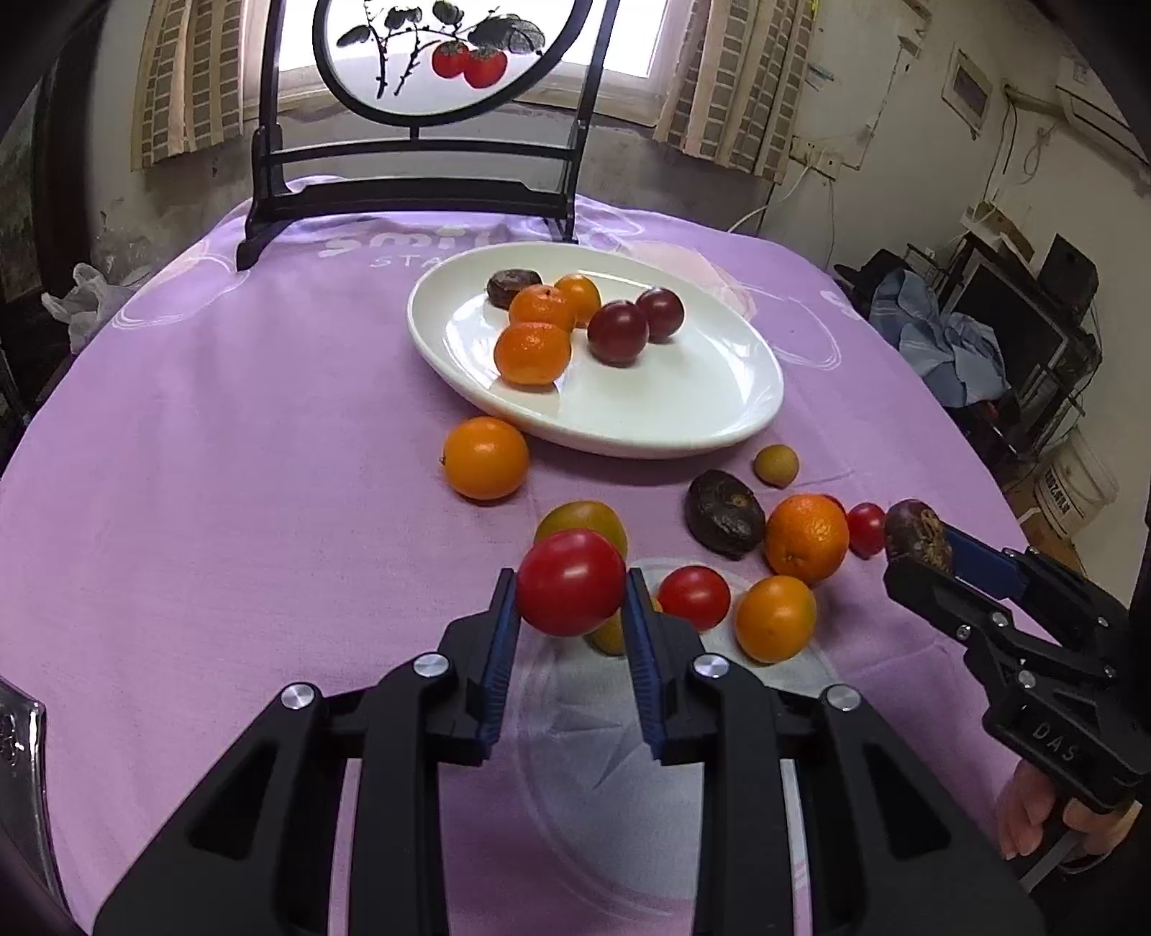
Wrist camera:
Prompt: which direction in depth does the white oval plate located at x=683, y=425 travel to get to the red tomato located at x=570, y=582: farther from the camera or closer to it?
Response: closer

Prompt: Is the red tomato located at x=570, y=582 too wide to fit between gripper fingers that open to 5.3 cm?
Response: Nope.

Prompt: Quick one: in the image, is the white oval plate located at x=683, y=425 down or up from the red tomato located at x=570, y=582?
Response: up

